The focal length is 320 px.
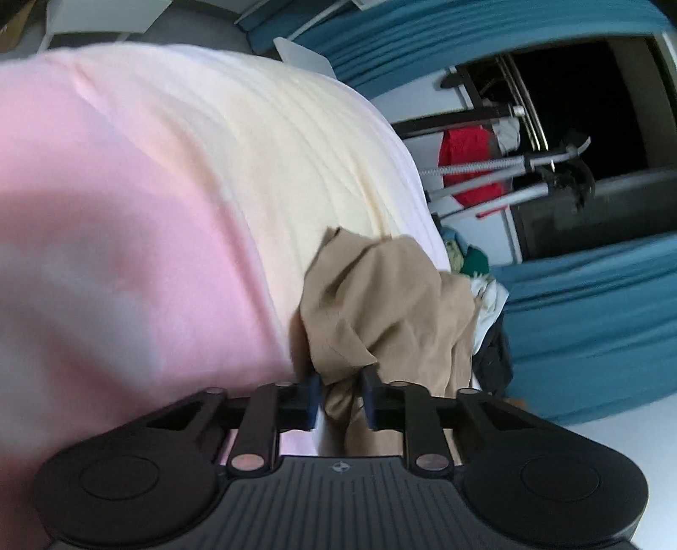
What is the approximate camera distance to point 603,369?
1445 millimetres

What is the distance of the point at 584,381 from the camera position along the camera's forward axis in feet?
5.004

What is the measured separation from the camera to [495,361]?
1.255m

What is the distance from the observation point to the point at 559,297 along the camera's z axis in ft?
4.816

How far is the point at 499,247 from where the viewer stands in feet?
5.266

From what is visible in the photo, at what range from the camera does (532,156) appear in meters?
0.916

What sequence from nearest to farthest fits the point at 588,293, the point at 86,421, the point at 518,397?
the point at 86,421 → the point at 588,293 → the point at 518,397

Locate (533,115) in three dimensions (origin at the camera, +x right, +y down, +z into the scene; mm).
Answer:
(1196, -1087, 1449)

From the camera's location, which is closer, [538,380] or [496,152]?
[496,152]

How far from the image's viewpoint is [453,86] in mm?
1374

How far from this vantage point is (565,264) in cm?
139.5

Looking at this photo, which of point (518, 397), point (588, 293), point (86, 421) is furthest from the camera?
point (518, 397)

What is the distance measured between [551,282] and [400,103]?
4.280ft

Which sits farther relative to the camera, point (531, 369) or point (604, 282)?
point (531, 369)

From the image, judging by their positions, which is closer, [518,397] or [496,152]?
[496,152]

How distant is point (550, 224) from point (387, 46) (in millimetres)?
1397

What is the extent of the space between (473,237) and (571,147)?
0.858 metres

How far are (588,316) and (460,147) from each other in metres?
1.243

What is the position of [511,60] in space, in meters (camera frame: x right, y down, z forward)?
(1.062, -1.428, 1.337)

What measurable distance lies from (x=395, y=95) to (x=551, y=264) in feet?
4.204

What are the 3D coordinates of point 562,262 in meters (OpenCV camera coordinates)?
(1.211, -0.156, 1.398)

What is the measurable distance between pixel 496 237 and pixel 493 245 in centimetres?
4.8

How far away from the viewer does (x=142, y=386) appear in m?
0.092
